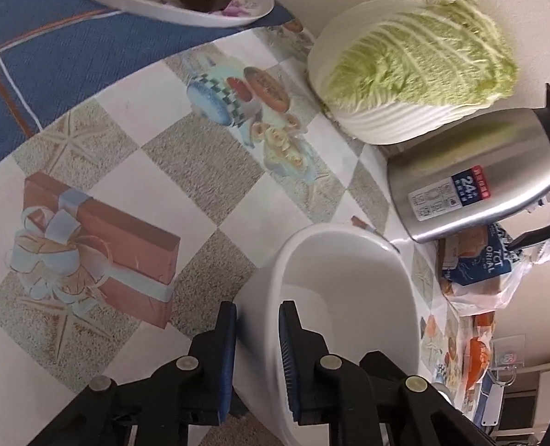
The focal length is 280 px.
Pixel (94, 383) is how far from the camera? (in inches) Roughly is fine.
Maybe 2 in.
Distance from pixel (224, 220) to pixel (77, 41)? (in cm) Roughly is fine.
It comes to 17 cm.
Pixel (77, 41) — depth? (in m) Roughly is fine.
0.13 m or so.
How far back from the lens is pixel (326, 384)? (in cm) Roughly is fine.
I'd estimate 7 cm.
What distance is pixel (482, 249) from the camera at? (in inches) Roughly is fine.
Approximately 12 in.
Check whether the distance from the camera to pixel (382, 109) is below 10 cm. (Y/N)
N.
